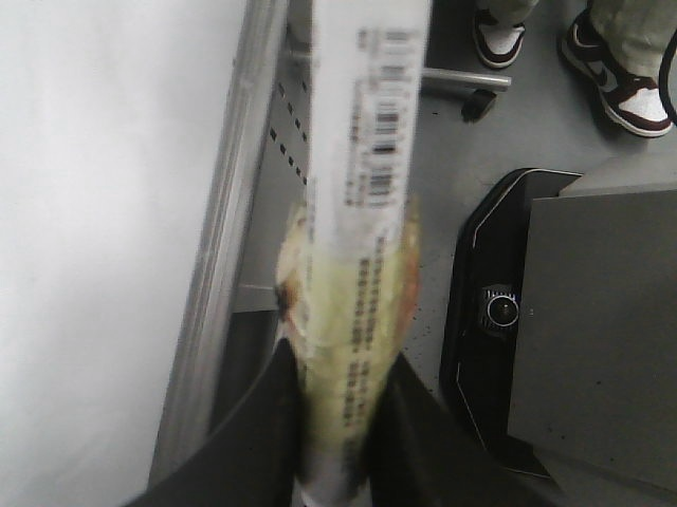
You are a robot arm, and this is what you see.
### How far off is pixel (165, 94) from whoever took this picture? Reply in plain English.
Seen from the camera, pixel (165, 94) lies at a depth of 197 mm.

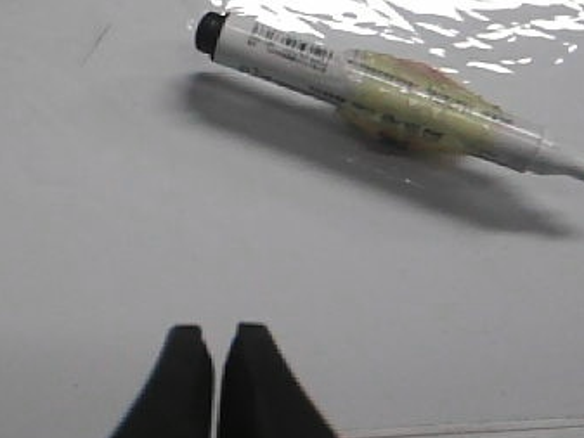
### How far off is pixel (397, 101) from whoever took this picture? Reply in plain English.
Seen from the camera, pixel (397, 101) lies at a depth of 252 mm.

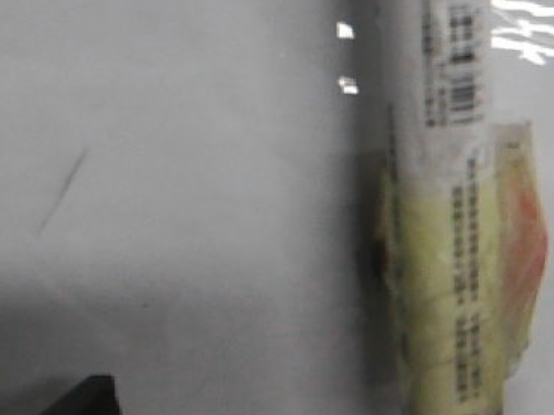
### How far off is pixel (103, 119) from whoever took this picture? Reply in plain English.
Seen from the camera, pixel (103, 119) lies at a depth of 127 mm.

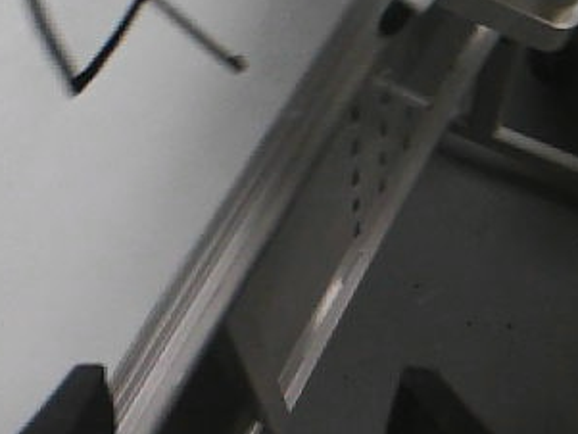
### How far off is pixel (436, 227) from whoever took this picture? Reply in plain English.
Seen from the camera, pixel (436, 227) lies at a depth of 1180 mm.

